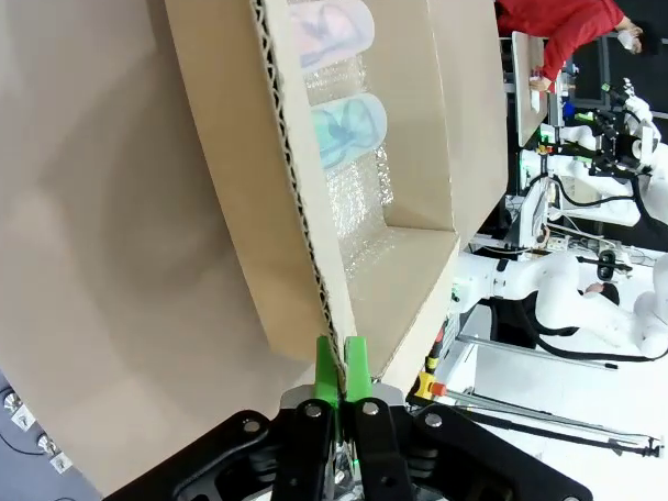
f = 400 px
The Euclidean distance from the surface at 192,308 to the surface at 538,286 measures 0.992 m.
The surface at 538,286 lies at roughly 1.013 m from the camera.
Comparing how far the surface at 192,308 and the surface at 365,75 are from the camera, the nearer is the surface at 192,308.
